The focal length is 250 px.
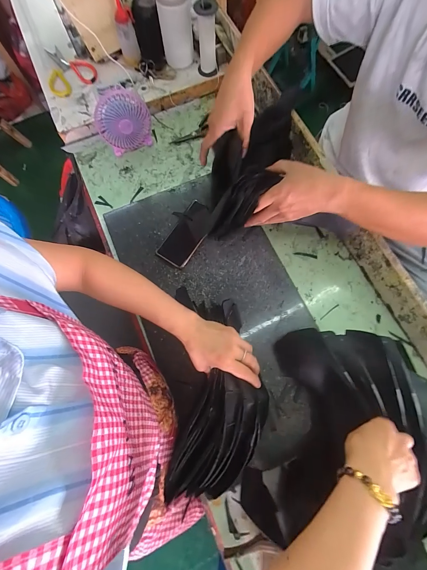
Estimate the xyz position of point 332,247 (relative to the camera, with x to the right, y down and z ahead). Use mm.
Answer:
(286, -91, 614)

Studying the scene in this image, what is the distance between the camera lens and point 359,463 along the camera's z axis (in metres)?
0.27

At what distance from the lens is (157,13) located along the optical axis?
0.66 meters

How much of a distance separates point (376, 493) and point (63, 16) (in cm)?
133.7

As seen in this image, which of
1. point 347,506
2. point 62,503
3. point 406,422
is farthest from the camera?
point 406,422

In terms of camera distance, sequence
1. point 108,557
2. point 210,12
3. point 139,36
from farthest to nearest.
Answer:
1. point 139,36
2. point 210,12
3. point 108,557

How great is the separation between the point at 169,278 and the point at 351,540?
1.563 ft

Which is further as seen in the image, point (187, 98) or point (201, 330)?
point (187, 98)

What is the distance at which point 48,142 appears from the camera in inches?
73.92

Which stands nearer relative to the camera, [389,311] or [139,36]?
[389,311]

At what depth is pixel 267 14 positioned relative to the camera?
465 millimetres

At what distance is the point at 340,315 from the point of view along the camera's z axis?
56.9 centimetres

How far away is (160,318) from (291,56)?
224.4 cm

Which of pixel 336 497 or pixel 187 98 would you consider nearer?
pixel 336 497

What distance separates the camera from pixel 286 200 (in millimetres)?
457

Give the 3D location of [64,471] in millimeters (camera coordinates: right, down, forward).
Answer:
(-113, 141, 193)

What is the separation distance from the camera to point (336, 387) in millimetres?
469

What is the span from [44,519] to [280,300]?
47.7 centimetres

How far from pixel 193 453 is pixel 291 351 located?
0.26 metres

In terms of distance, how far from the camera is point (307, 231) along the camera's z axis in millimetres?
629

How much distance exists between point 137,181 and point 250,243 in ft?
1.15

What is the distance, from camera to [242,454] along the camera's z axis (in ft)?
1.30

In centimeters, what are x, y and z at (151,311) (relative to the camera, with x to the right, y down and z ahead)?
(-9.8, 4.1, 40.5)
